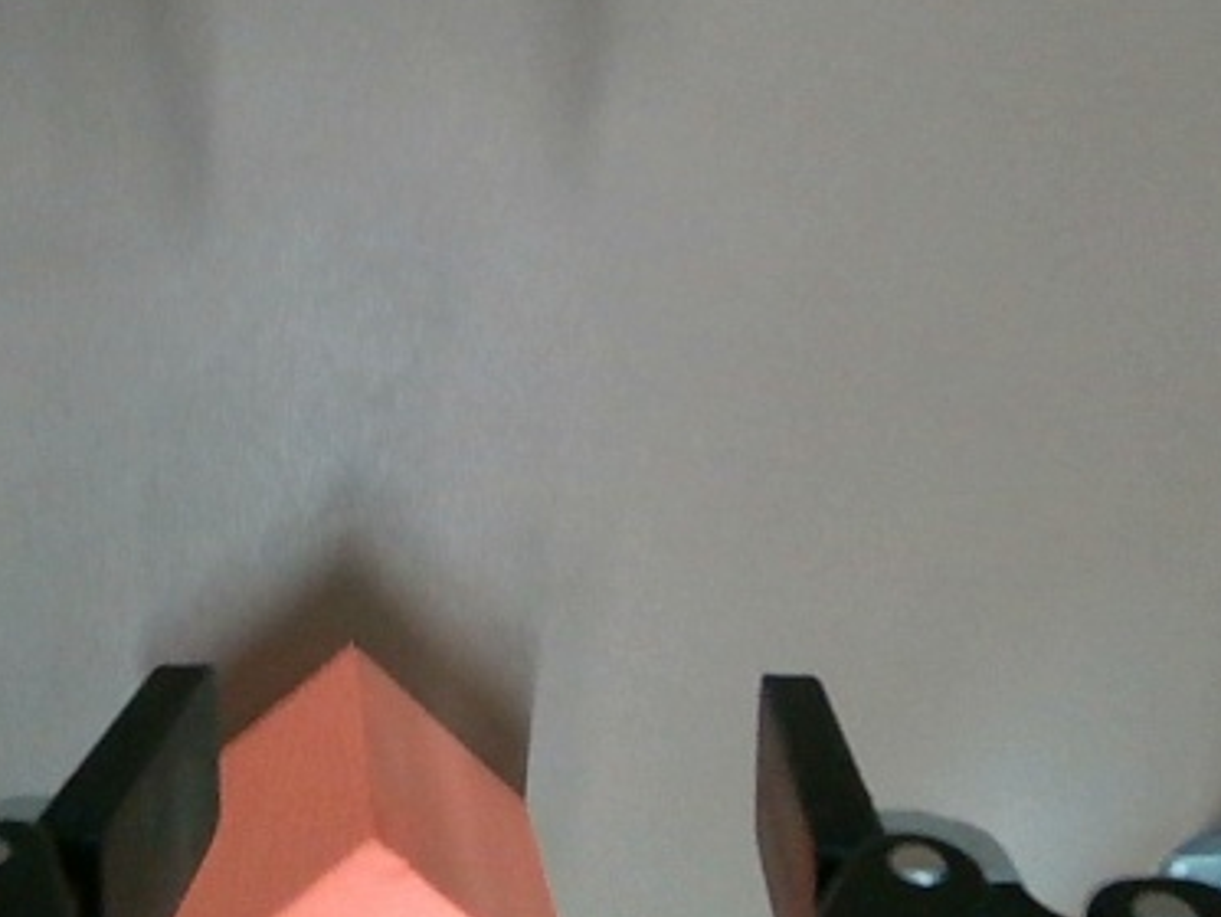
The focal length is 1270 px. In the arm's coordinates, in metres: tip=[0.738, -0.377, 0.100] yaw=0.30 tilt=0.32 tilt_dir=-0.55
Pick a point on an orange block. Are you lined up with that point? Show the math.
Orange block: at (371, 912)
Where the gripper would land: (407, 429)
Error right in the image ~ -0.016 m
Error up in the image ~ -0.066 m
Image right, in the arm's axes = (cos(yaw), sin(yaw)) = (cos(0.30), sin(0.30)) = (0.955, 0.296)
Image up, in the arm's axes = (-sin(yaw), cos(yaw)) = (-0.296, 0.955)
Move = error right * image right + error up * image up = -0.016 * (0.955, 0.296) + (-0.066) * (-0.296, 0.955) = (0.004, -0.068) m
New position = tip + move = (0.738, -0.377) + (0.004, -0.068) = (0.742, -0.445) m
Distance to move = sqrt(0.004**2 + (-0.068)**2) = 0.068 m
Lined up (within 0.02 m)? 0.068 >= 0.02, so no
